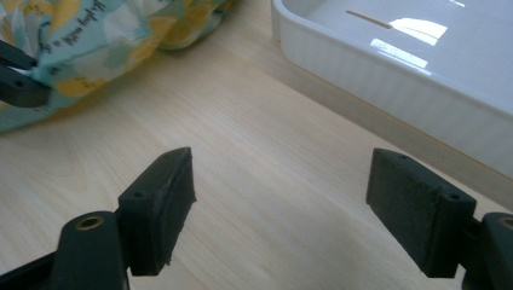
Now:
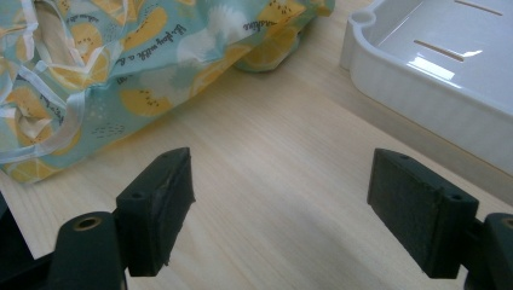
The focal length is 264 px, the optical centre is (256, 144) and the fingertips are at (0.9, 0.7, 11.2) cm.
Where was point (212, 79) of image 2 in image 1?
[146, 54]
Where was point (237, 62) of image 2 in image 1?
[167, 34]
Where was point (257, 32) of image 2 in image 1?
[172, 2]
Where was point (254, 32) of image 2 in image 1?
[169, 2]
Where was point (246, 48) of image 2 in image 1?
[169, 19]
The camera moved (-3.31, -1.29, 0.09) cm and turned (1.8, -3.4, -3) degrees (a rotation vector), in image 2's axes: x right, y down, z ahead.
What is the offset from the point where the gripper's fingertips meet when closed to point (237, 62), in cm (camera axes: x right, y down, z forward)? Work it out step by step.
In image 1: (167, 34)
Lens distortion: small
Corrected for the turn = (167, 34) rotated by (-1.8, 3.4, 3) degrees = (191, 41)
Disparity in x = 191 - 237 = -46 px
Pixels from centre = 191 - 256 = -65 px
Depth = (focal length × move right - pixels from centre × move ahead) / disparity = (264 × (-3.31) - (-65) × 0.09) / (-46) = (-873.84 - (-5.85)) / (-46) = -867.99 / (-46) = 18.9 cm
Right of the camera = (x - centre x) × depth / focal length = (237 - 256) × 18.9 / 264 = -1.4 cm
Down from the camera = (y - centre y) × depth / focal length = (62 - 144) × 18.9 / 264 = -5.9 cm
From the fingertips = (right, down, depth) - fingertips = (-1.4, -5.9, 18.9) - (0.9, 0.7, 11.2) = (-2.3, -6.6, 7.7) cm
Would closing now pinch that exact spot? no
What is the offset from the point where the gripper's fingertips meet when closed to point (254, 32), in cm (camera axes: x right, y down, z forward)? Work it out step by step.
In image 1: (169, 2)
Lens distortion: small
Corrected for the turn = (169, 2) rotated by (-1.8, 3.4, 3) degrees = (194, 11)
Disparity in x = 194 - 254 = -60 px
Pixels from centre = 194 - 256 = -62 px
Depth = (focal length × move right - pixels from centre × move ahead) / disparity = (264 × (-3.31) - (-62) × 0.09) / (-60) = (-873.84 - (-5.58)) / (-60) = -868.26 / (-60) = 14.5 cm
Right of the camera = (x - centre x) × depth / focal length = (254 - 256) × 14.5 / 264 = -0.1 cm
Down from the camera = (y - centre y) × depth / focal length = (32 - 144) × 14.5 / 264 = -6.2 cm
From the fingertips = (right, down, depth) - fingertips = (-0.1, -6.2, 14.5) - (0.9, 0.7, 11.2) = (-1.0, -6.9, 3.3) cm
Would closing now pinch that exact spot? no
